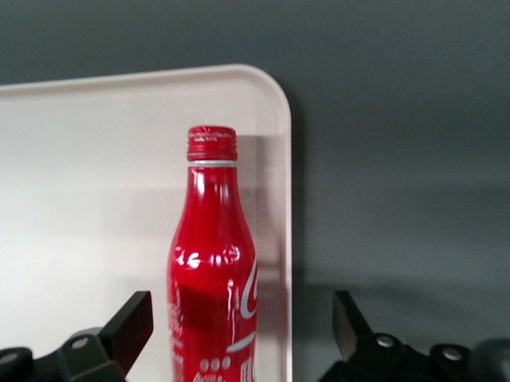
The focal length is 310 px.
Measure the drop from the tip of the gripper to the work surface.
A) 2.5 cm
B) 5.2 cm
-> B
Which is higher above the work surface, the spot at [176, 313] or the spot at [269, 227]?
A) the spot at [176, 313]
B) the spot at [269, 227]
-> A
